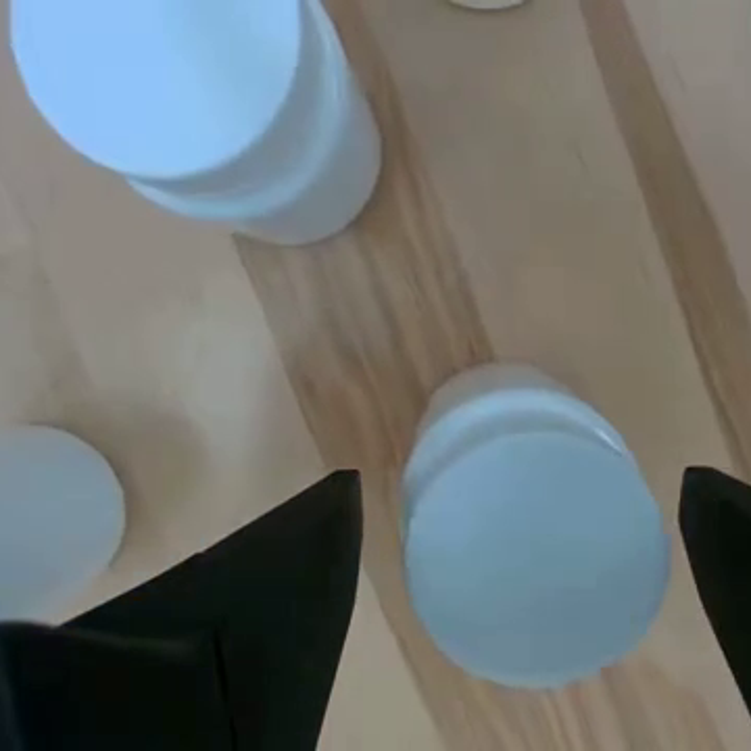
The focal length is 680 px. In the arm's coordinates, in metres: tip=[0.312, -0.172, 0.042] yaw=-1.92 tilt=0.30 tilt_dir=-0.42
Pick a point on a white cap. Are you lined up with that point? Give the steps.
White cap: pixel (535, 549)
Going straight down, the gripper lands at: (530, 500)
Error right in the picture ≈ -0.002 m
Error up in the picture ≈ -0.002 m
Picture right, in the arm's axes = (cos(yaw), sin(yaw)) = (cos(-1.92), sin(-1.92)) = (-0.342, -0.940)
Picture up, in the arm's axes = (-sin(yaw), cos(yaw)) = (0.940, -0.342)
Move = error right × picture right + error up × picture up = -0.002 × (-0.342, -0.940) + (-0.002) × (0.940, -0.342) = (-0.001, 0.003) m
Goal = tip + move = (0.312, -0.172) + (-0.001, 0.003) = (0.311, -0.169) m
Distance to move = √((-0.001)² + 0.003²) = 0.003 m
Lined up (within 0.02 m)? 0.003 < 0.02, so yes
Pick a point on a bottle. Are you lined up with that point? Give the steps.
Bottle: pixel (197, 92)
Going straight down, the gripper lands at: (530, 500)
Error right in the picture ≈ -0.042 m
Error up in the picture ≈ 0.055 m
Picture right, in the arm's axes = (cos(yaw), sin(yaw)) = (cos(-1.92), sin(-1.92)) = (-0.342, -0.940)
Picture up, in the arm's axes = (-sin(yaw), cos(yaw)) = (0.940, -0.342)
Move = error right × picture right + error up × picture up = -0.042 × (-0.342, -0.940) + 0.055 × (0.940, -0.342) = (0.066, 0.021) m
Goal = tip + move = (0.312, -0.172) + (0.066, 0.021) = (0.378, -0.151) m
Distance to move = √(0.066² + 0.021²) = 0.069 m
Lined up (within 0.02 m)? 0.069 ≥ 0.02, so no
